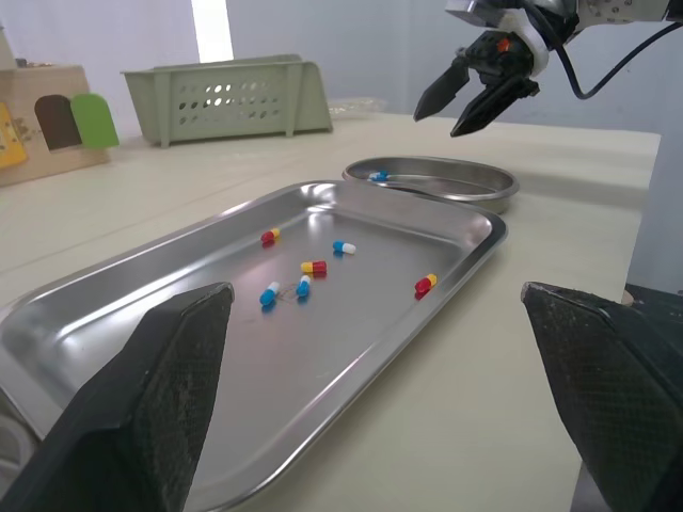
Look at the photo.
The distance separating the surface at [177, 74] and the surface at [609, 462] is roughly 70.1cm.
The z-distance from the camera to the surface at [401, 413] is 18.9cm.
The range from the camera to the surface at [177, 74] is 62.6cm.
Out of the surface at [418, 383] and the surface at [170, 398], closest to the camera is the surface at [170, 398].
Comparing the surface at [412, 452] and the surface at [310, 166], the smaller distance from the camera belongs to the surface at [412, 452].
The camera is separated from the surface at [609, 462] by 7.0cm.
